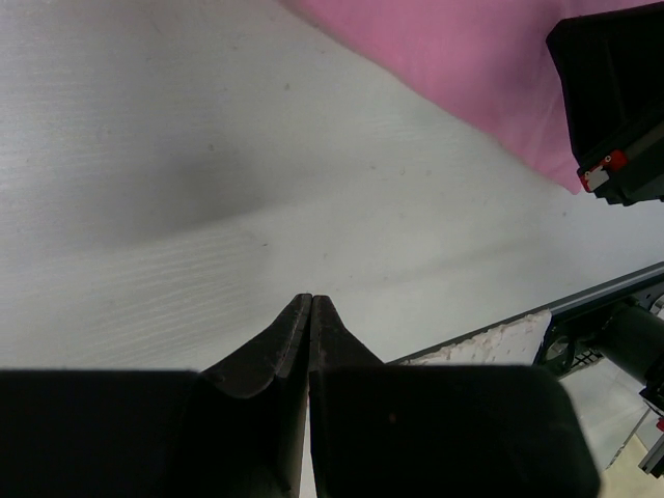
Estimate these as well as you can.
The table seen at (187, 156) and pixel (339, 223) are 83 mm apart.
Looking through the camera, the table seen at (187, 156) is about 161 mm away.
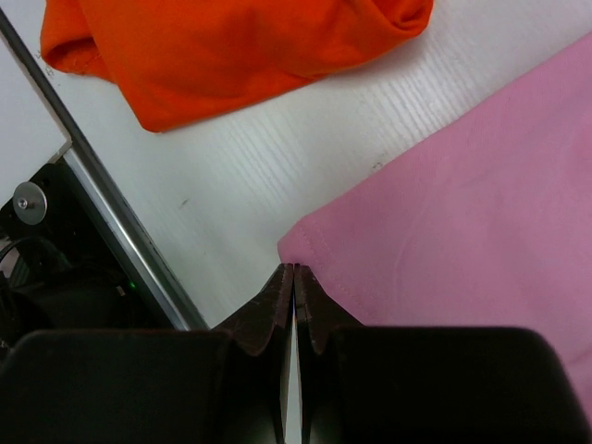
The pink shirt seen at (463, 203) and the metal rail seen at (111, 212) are 214 mm apart.
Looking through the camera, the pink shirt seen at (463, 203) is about 180 mm away.
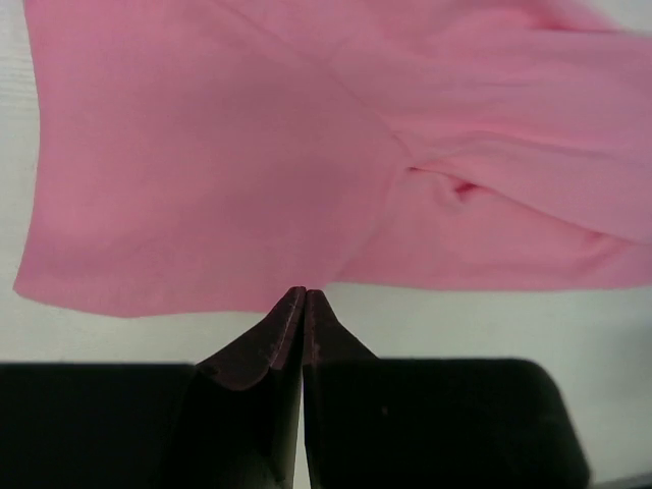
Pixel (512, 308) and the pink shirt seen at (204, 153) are 239 mm apart.
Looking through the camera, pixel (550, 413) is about 32 mm away.
